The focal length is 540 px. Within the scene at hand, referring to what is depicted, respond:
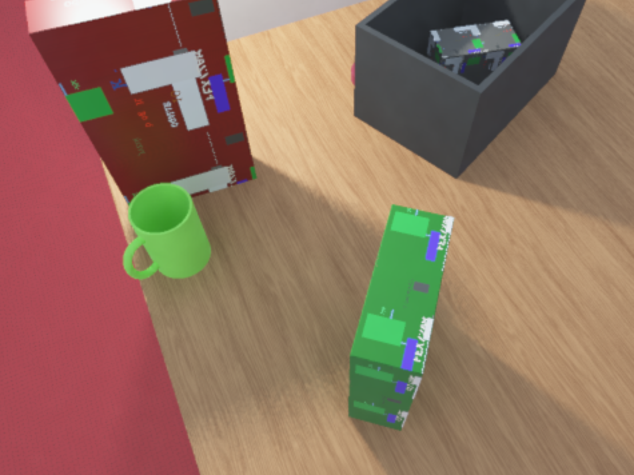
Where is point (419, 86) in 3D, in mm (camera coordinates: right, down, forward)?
(138, -203, 724)

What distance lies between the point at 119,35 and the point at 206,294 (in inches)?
12.72

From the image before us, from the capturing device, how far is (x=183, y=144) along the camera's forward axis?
71.3 centimetres

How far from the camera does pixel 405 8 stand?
0.791 metres

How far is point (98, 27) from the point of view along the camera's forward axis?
1.804 feet

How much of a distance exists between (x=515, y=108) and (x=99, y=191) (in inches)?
57.73

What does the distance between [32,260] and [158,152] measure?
1241mm

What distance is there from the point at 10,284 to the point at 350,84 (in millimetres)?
1313

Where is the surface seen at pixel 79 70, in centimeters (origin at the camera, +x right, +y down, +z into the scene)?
(-24.6, -17.4, 58.0)

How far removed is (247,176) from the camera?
0.806m

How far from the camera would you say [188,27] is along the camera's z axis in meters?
0.582

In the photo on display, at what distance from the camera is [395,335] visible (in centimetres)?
46.0

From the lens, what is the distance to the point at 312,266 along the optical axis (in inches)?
28.86

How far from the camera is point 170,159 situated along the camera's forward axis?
72.6cm

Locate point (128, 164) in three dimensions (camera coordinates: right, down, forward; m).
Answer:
(-0.239, -0.093, 0.709)

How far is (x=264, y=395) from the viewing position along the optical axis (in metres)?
0.643

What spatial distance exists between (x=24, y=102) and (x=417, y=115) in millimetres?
1858
